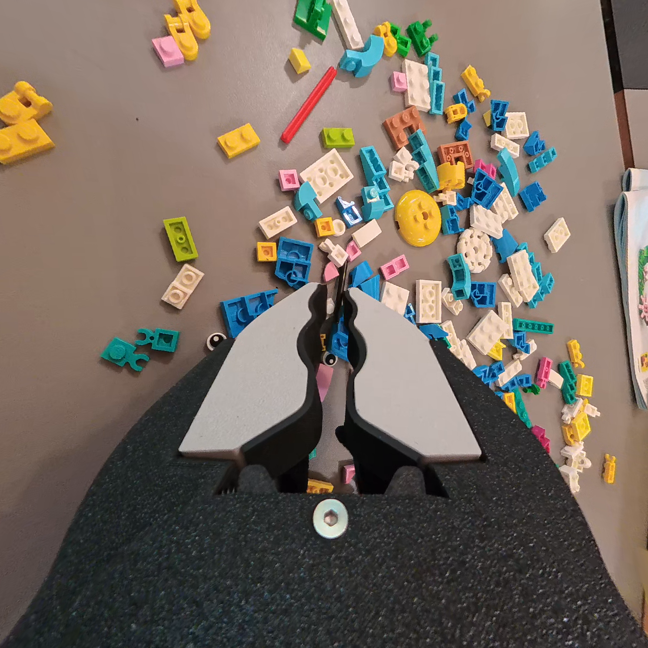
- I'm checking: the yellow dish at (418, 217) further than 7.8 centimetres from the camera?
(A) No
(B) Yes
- B
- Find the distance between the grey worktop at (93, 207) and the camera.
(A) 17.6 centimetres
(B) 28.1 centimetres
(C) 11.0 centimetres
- C
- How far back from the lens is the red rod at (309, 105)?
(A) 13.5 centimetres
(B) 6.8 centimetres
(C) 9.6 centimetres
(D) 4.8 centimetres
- A
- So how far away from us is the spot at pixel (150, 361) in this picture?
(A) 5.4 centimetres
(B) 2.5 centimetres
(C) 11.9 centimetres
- C
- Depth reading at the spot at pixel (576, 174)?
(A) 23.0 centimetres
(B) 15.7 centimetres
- A
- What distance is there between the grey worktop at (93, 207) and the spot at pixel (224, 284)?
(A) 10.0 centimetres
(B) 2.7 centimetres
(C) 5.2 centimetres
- C
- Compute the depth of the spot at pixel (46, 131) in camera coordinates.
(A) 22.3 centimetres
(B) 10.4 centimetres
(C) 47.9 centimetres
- B
